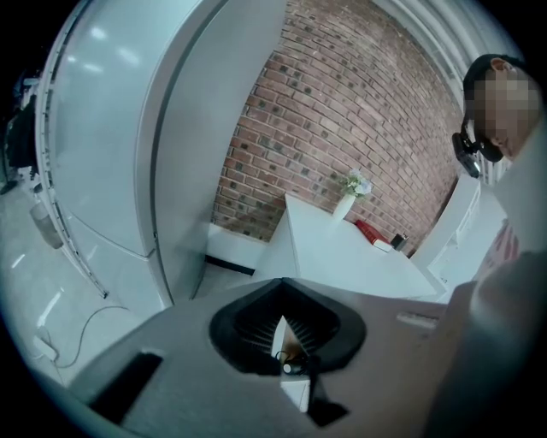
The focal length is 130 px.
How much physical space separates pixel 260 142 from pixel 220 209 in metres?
0.489

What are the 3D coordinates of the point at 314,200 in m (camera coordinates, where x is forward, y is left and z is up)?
(0.815, -0.241, 0.113)

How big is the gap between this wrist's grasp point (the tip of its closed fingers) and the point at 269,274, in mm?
521

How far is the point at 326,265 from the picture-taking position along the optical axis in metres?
0.344

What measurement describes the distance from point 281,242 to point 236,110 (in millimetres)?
601

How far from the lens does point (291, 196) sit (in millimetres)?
793

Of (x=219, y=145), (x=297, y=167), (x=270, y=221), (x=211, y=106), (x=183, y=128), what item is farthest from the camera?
(x=270, y=221)

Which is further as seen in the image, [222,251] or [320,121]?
[222,251]

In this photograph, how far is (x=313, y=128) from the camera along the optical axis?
611 mm

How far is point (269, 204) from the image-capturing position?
0.818 meters

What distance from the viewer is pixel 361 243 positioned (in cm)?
62.3

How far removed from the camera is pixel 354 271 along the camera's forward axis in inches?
14.57

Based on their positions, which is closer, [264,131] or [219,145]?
[219,145]

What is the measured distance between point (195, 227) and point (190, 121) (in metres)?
0.427

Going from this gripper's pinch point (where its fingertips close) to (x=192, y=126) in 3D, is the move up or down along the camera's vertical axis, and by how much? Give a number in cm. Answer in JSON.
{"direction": "up", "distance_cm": 24.5}

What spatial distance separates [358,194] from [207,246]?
1090 millimetres

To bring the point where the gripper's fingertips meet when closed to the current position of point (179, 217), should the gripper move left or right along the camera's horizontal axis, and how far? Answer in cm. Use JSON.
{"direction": "left", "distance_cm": 28.0}

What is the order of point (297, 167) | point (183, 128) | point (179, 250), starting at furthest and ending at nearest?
1. point (297, 167)
2. point (179, 250)
3. point (183, 128)

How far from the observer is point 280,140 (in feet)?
2.101

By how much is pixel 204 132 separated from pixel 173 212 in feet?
0.725

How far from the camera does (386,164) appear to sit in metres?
0.699

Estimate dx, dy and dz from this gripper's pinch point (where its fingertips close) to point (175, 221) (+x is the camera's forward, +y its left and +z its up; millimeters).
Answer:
(182, 278, 43)

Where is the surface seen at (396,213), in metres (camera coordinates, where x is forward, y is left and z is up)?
(0.886, -1.036, 0.040)

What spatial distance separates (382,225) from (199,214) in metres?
1.325

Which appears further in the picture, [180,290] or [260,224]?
[260,224]

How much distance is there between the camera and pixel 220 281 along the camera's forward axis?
35.59 inches

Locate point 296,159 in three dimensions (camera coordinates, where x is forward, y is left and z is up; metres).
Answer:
(0.691, -0.109, 0.333)
